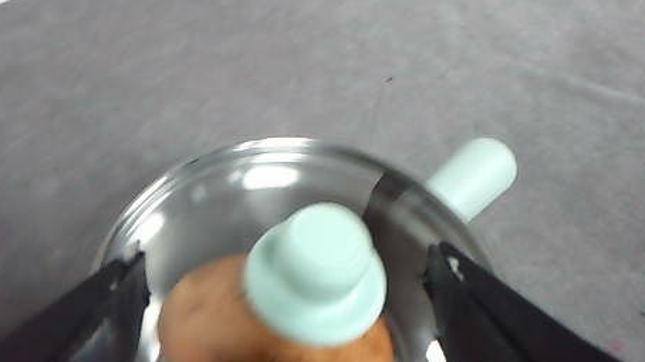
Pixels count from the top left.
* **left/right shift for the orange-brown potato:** 0.9 in left
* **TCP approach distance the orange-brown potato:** 3.4 in
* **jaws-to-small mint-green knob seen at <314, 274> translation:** 0.3 in right, 2.0 in down, 2.7 in forward
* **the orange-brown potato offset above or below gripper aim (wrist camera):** 3.8 in down
